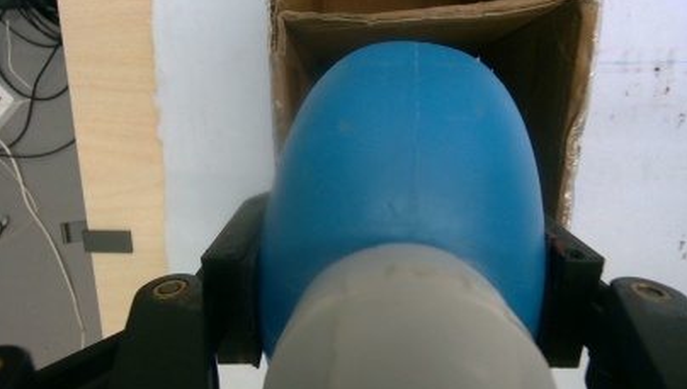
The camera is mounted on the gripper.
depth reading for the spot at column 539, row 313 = 3.1 inches
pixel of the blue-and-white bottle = column 407, row 186
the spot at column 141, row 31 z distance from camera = 11.5 inches
